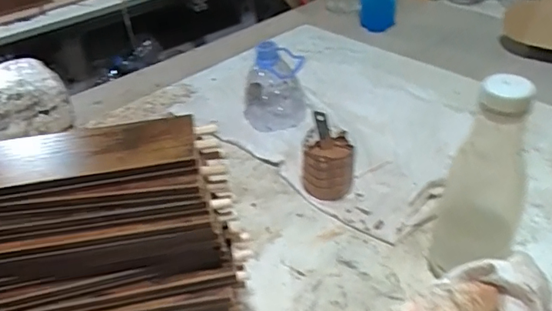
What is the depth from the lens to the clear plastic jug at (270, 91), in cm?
76.0
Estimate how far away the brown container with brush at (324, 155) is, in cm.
62.4
